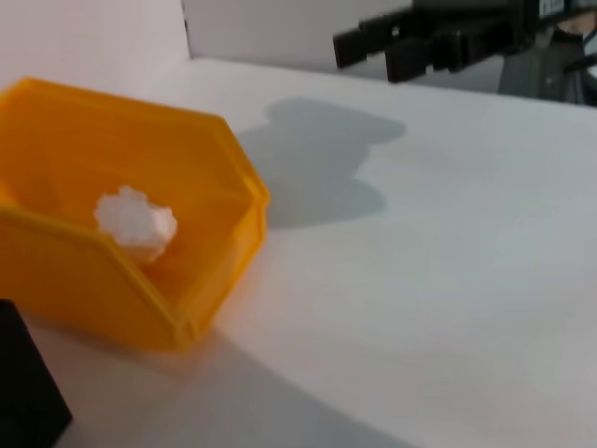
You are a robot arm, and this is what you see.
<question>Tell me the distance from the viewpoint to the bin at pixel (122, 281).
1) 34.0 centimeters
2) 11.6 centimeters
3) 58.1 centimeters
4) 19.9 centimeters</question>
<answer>1</answer>
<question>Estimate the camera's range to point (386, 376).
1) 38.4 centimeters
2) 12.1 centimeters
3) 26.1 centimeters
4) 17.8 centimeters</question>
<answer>1</answer>
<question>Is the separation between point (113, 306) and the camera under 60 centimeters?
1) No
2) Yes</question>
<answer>2</answer>
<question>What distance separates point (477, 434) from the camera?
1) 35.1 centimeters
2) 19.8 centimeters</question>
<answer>1</answer>
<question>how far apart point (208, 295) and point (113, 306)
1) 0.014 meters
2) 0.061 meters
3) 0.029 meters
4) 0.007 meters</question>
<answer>2</answer>
